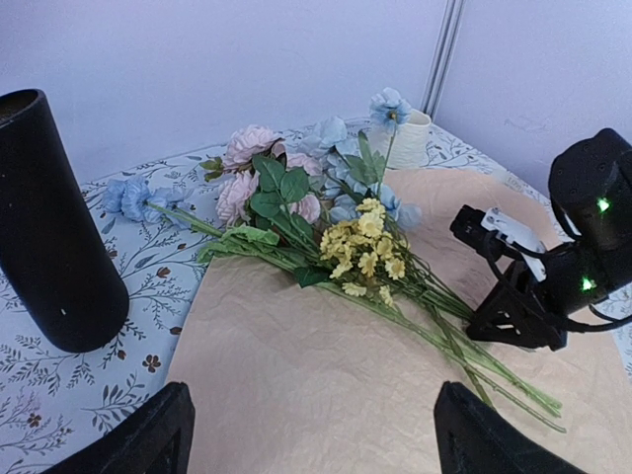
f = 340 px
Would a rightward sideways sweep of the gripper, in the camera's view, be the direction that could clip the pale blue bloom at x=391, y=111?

yes

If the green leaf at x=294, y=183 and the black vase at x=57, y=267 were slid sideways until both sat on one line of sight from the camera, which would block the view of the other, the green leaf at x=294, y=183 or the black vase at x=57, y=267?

the black vase

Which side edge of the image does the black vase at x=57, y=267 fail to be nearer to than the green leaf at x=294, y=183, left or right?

right

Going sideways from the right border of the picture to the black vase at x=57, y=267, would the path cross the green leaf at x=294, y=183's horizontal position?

yes

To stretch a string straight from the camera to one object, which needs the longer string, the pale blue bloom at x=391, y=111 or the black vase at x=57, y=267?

the pale blue bloom

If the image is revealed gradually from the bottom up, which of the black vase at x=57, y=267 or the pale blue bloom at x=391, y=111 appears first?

the black vase

